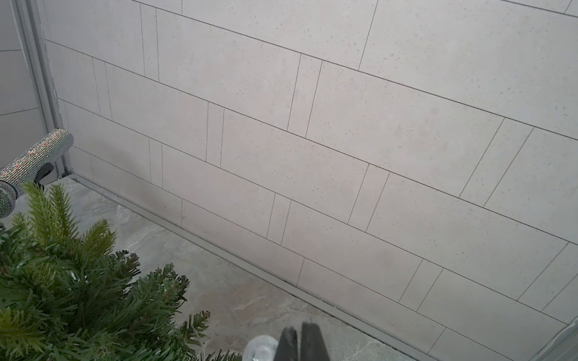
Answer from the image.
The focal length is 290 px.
Question: Estimate the camera's range to the spot at pixel (438, 147). A rough figure will do. Reply in plain English.
Answer: 434 mm or so.

Question: depth from camera for the spot at pixel (407, 145)
A rough figure will do. Reply in plain English.
Answer: Around 453 mm.

Question: Which is the far one, the spot at pixel (359, 219) or the spot at pixel (419, 82)? Reply in plain English.
Answer: Farther: the spot at pixel (359, 219)

Question: What distance is there between the spot at pixel (366, 25) and the spot at pixel (419, 82)? A rough figure will do. Reply in plain English.
Answer: Somewhere around 109 mm.

Question: Depth reading at the spot at pixel (537, 270)? A rough figure will do. Reply in plain English.
Answer: Looks like 447 mm.

Question: distance from camera to the spot at pixel (477, 78)? A rough figure will do. Reply in plain English.
Answer: 378 mm.

Question: need distance the spot at pixel (407, 145) to the spot at pixel (438, 147)
A rough figure will do. Reply in plain English.
Answer: approx 46 mm

